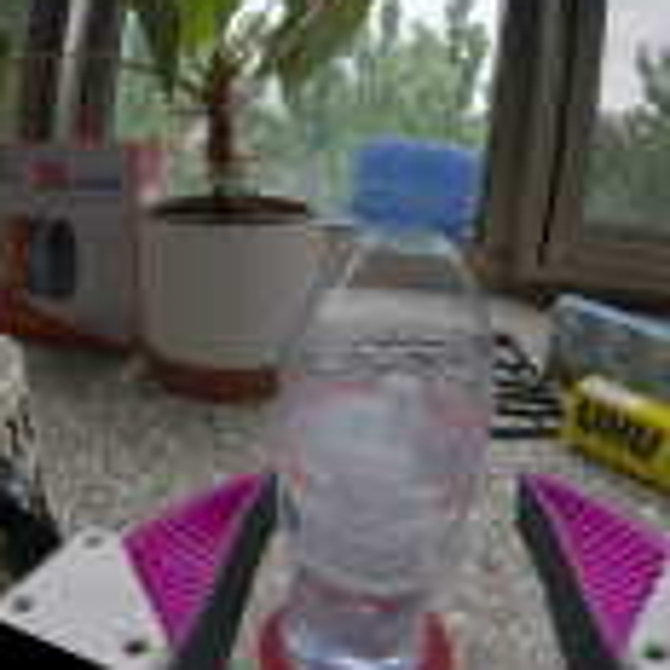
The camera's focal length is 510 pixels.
<question>I want to know how far the spot at pixel column 540, row 129 is from the camera.
(1) 0.300 m (2) 0.651 m</question>
<answer>2</answer>
<question>What's the straight distance from the spot at pixel column 112, row 332 over to the spot at pixel column 291, row 43?
(1) 0.326 m (2) 0.209 m (3) 0.134 m (4) 0.508 m</question>
<answer>1</answer>
<question>How far does the spot at pixel column 112, row 332 lie from the point of view of this shot?
(1) 0.481 m (2) 0.229 m</question>
<answer>1</answer>
<question>Checking: how far is the spot at pixel column 355, row 505 from my camera right now?
(1) 0.553 m (2) 0.127 m (3) 0.061 m (4) 0.265 m</question>
<answer>2</answer>
<question>Which is farther from the spot the photo was taken from, the spot at pixel column 89, row 193 or the spot at pixel column 441, row 355?
(1) the spot at pixel column 441, row 355 (2) the spot at pixel column 89, row 193</question>
<answer>2</answer>
<question>Roughly how much farther back than the spot at pixel column 320, row 626 is the spot at pixel column 291, row 43?
(1) 0.233 m (2) 0.152 m (3) 0.065 m (4) 0.099 m</question>
<answer>1</answer>
